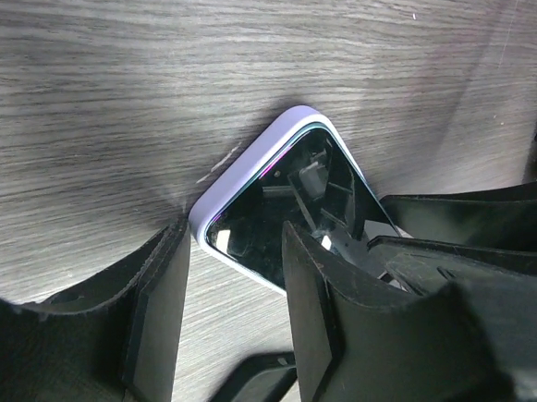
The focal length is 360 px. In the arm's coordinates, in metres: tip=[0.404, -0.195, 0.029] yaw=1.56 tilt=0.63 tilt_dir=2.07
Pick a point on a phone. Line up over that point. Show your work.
Phone: pixel (299, 175)
Where the gripper would land: (233, 225)
Error right in the image: about 0.032 m
Error up in the image: about 0.015 m
Image right, in the arm's axes = (cos(yaw), sin(yaw)) = (cos(1.56), sin(1.56)) = (0.011, 1.000)
Image up, in the arm's axes = (-sin(yaw), cos(yaw)) = (-1.000, 0.011)
Move = error right * image right + error up * image up = 0.032 * (0.011, 1.000) + 0.015 * (-1.000, 0.011) = (-0.015, 0.032) m
Target = tip + move = (0.404, -0.195) + (-0.015, 0.032) = (0.389, -0.163) m
Length of the move = sqrt((-0.015)^2 + 0.032^2) = 0.035 m
Already lined up (within 0.02 m)? 0.035 >= 0.02, so no
